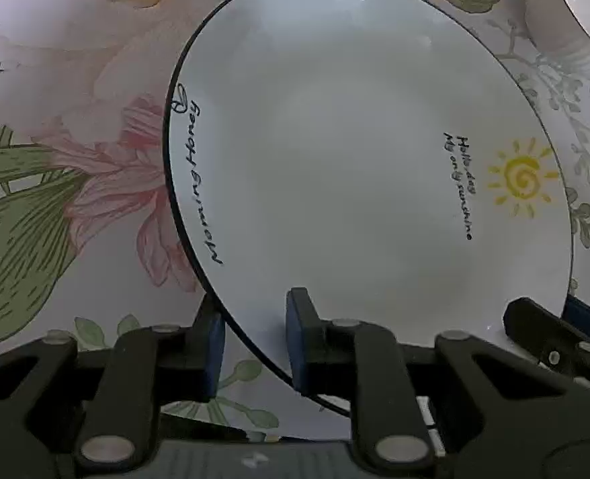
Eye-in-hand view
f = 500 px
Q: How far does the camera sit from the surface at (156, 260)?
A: about 20.6 cm
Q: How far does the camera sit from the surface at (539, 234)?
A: about 22.4 cm
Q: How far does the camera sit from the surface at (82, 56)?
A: about 21.1 cm
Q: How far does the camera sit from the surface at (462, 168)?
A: about 23.9 cm
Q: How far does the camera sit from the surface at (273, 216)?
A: about 19.3 cm
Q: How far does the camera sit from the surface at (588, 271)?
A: about 31.0 cm
